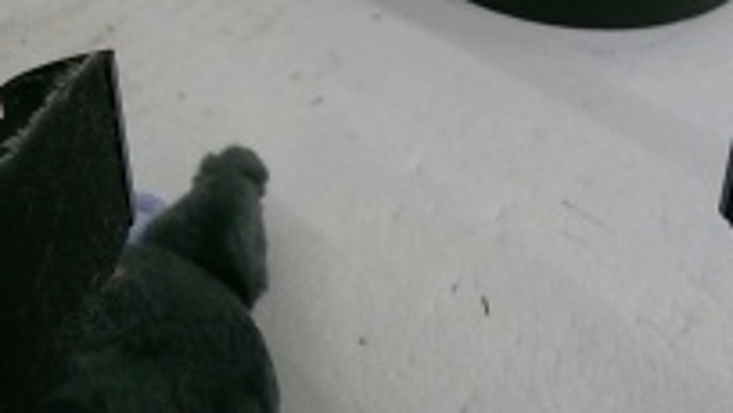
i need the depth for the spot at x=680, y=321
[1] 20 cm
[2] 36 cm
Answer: [1]
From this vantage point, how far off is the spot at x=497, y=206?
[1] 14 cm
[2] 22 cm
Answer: [2]
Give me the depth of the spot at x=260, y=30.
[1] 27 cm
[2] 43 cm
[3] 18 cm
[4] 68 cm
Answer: [1]
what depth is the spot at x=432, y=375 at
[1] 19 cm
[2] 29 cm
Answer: [1]
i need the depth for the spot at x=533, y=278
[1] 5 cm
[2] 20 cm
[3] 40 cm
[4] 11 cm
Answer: [2]
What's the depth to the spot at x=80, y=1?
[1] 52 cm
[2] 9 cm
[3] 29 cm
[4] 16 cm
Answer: [3]
